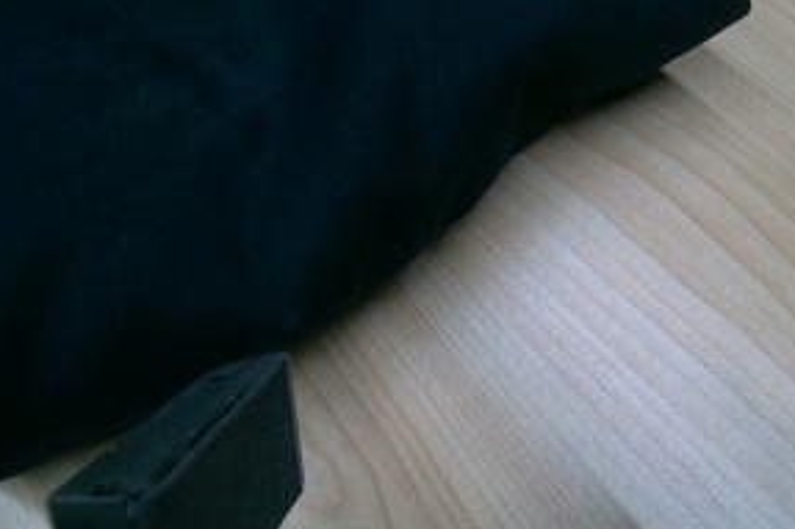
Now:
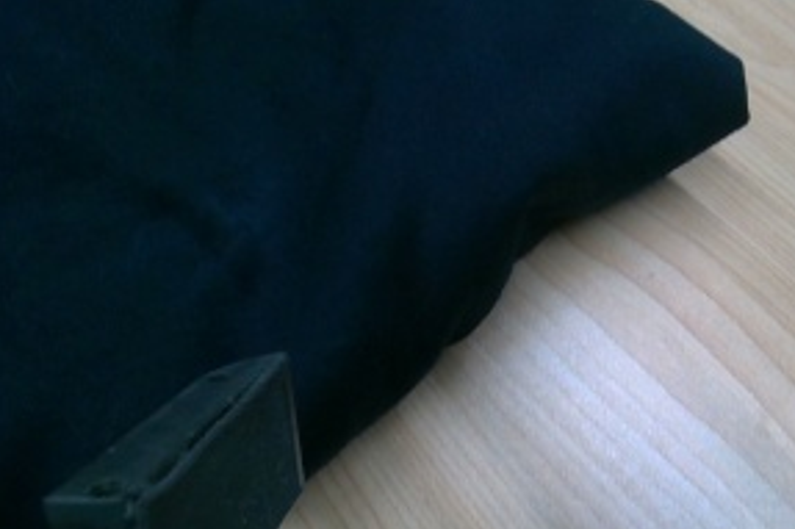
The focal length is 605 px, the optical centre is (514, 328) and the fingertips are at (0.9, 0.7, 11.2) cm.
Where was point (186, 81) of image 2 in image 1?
out of view
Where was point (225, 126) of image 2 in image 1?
out of view
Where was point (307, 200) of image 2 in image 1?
[307, 63]
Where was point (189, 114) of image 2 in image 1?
out of view
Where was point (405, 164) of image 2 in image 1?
[402, 27]
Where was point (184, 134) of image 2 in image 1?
[186, 1]
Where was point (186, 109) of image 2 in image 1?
out of view
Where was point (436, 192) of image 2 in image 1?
[432, 53]
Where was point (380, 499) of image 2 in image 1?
[386, 368]
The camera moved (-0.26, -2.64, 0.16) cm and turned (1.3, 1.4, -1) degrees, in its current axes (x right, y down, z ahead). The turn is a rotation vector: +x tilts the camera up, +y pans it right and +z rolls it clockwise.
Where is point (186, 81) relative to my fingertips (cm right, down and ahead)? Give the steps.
Match in image 1: out of view, so can't triangulate
Estimated depth ~ 12.4 cm
Right of the camera = (x - centre x) * depth / focal length = (186 - 514) * 12.4 / 605 = -6.7 cm
Down from the camera = (y - centre y) * depth / focal length = (81 - 328) * 12.4 / 605 = -5.1 cm
Offset = (right, down, depth) - fingertips = (-6.7, -5.1, 12.4) - (0.9, 0.7, 11.2) = (-7.6, -5.8, 1.2) cm
Would the fingertips close on that exact spot? no
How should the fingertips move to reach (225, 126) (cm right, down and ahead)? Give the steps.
Match in image 1: out of view, so can't triangulate
Estimated depth ~ 12.3 cm
Right of the camera = (x - centre x) * depth / focal length = (225 - 514) * 12.3 / 605 = -5.9 cm
Down from the camera = (y - centre y) * depth / focal length = (126 - 328) * 12.3 / 605 = -4.1 cm
Offset = (right, down, depth) - fingertips = (-5.9, -4.1, 12.3) - (0.9, 0.7, 11.2) = (-6.8, -4.8, 1.1) cm
Would the fingertips close on that exact spot? no
